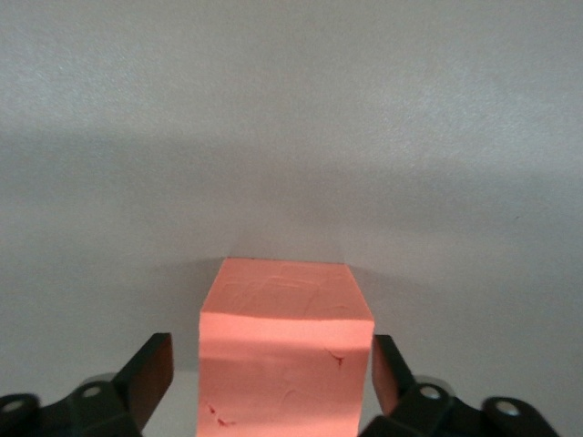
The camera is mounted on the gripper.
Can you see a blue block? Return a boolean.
false
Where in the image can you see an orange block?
(286, 350)
